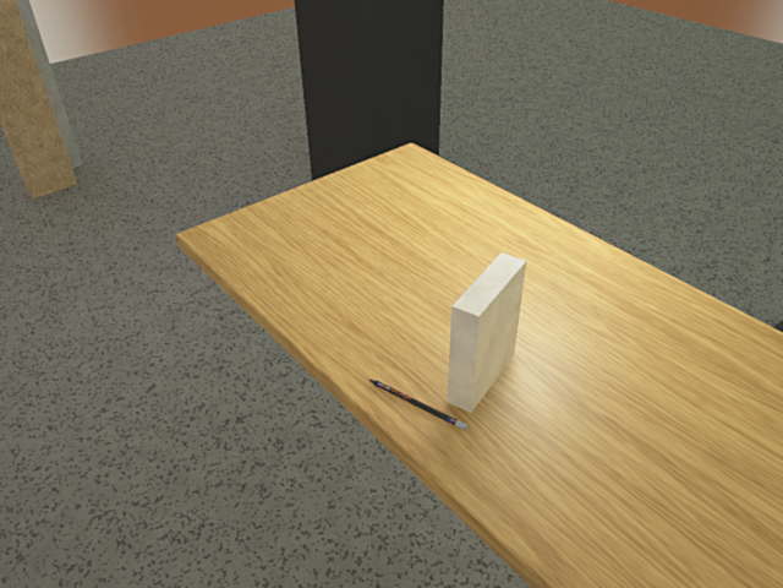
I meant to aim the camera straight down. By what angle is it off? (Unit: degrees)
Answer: 52°
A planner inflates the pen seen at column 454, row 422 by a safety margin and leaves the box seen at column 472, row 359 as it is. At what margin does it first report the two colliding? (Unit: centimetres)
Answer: 2.2 cm
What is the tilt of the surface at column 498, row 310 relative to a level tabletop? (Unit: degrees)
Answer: 90°
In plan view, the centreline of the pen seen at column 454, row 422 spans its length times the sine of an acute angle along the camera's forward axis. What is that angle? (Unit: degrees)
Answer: 35°
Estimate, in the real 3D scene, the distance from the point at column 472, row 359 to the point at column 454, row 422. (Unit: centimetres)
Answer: 9.0 cm
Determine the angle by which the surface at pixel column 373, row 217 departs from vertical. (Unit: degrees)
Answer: 90°
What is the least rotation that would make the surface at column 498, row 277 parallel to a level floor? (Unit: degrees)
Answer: 0°
